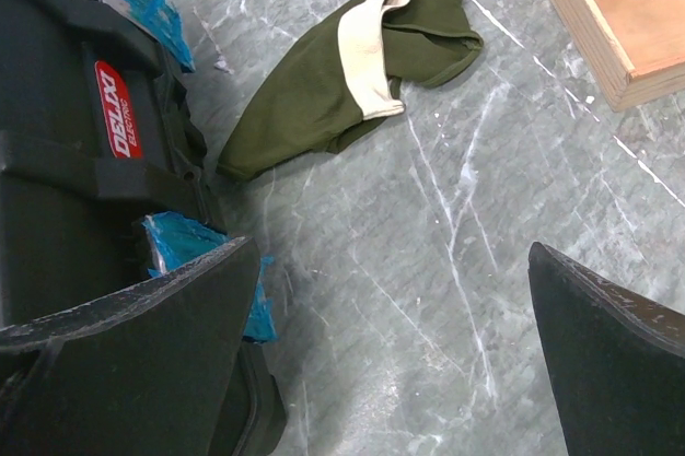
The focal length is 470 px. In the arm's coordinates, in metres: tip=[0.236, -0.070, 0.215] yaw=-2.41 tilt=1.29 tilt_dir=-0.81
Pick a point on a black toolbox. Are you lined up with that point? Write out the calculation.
Black toolbox: pixel (79, 149)
Spot straight below the gripper: (439, 334)
Offset right in the picture ≈ -0.167 m
Offset up in the picture ≈ 0.069 m
Picture right, in the arm's axes = (cos(yaw), sin(yaw)) = (cos(-2.41), sin(-2.41)) = (-0.744, -0.668)
Picture up, in the arm's axes = (-sin(yaw), cos(yaw)) = (0.668, -0.744)
Move = offset right × picture right + offset up × picture up = -0.167 × (-0.744, -0.668) + 0.069 × (0.668, -0.744) = (0.170, 0.060) m
Target = tip + move = (0.236, -0.070) + (0.170, 0.060) = (0.406, -0.010) m
Length of the move = √(0.170² + 0.060²) = 0.180 m
Lined up (within 0.02 m)? 0.180 ≥ 0.02, so no
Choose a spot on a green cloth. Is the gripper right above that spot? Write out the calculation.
Green cloth: pixel (301, 117)
Spot straight below the gripper: (439, 334)
Offset right in the picture ≈ -0.109 m
Offset up in the picture ≈ 0.169 m
Picture right, in the arm's axes = (cos(yaw), sin(yaw)) = (cos(-2.41), sin(-2.41)) = (-0.744, -0.668)
Picture up, in the arm's axes = (-sin(yaw), cos(yaw)) = (0.668, -0.744)
Move = offset right × picture right + offset up × picture up = -0.109 × (-0.744, -0.668) + 0.169 × (0.668, -0.744) = (0.194, -0.053) m
Target = tip + move = (0.236, -0.070) + (0.194, -0.053) = (0.430, -0.123) m
Length of the move = √(0.194² + (-0.053)²) = 0.201 m
Lined up (within 0.02 m)? 0.201 ≥ 0.02, so no
